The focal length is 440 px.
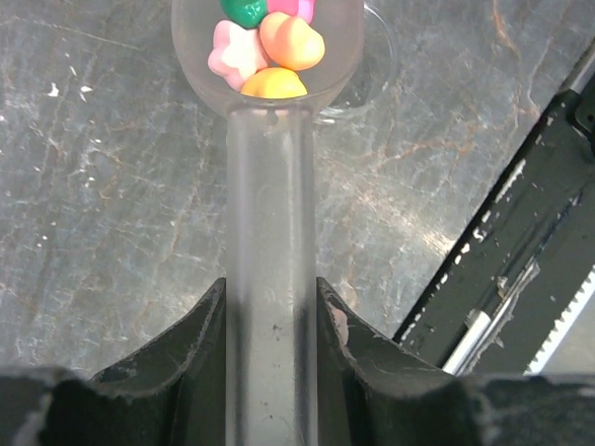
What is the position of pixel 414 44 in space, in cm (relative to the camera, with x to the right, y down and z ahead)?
(10.0, -15.4, 38.4)

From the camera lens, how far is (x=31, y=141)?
1.119ft

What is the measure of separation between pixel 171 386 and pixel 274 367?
0.181 ft

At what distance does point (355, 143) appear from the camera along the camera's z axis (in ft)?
1.242

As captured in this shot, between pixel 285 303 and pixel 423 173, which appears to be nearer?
pixel 285 303

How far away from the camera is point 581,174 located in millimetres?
406

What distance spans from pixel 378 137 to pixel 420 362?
1.052 ft

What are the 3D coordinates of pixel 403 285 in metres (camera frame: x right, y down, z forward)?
(0.092, 0.055, 0.388)

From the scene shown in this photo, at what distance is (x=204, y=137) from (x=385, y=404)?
1.117 feet

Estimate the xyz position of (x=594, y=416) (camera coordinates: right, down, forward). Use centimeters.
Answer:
(2.2, 1.4, 3.3)

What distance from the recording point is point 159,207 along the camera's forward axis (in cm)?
35.7

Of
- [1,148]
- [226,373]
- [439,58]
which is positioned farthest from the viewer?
[439,58]

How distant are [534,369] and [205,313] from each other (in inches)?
15.66

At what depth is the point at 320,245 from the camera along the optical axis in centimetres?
37.6

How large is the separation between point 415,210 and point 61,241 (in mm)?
298

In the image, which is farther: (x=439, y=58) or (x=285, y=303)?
(x=439, y=58)

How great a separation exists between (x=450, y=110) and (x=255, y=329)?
1.102 feet

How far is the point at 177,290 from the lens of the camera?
14.20 inches

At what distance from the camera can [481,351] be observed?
0.396m

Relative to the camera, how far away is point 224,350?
0.348 ft

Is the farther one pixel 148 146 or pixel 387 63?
pixel 387 63

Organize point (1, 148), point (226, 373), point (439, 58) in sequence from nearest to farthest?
point (226, 373)
point (1, 148)
point (439, 58)

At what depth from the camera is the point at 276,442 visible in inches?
4.30
